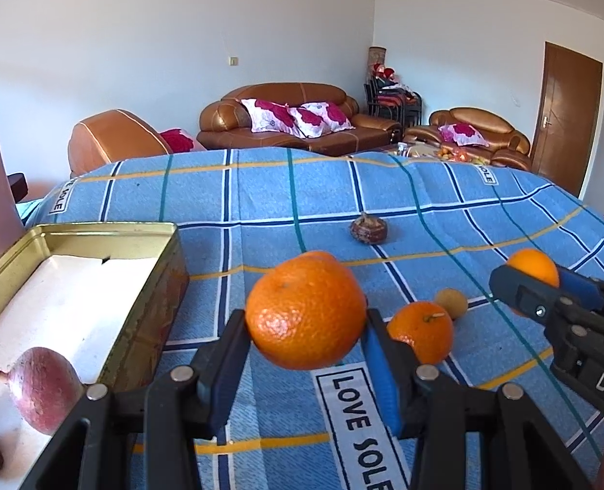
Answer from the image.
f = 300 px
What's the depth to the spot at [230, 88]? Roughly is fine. about 2.5 m
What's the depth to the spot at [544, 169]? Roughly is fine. about 2.9 m
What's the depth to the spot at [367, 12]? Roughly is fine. about 3.3 m
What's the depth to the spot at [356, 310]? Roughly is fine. about 0.1 m
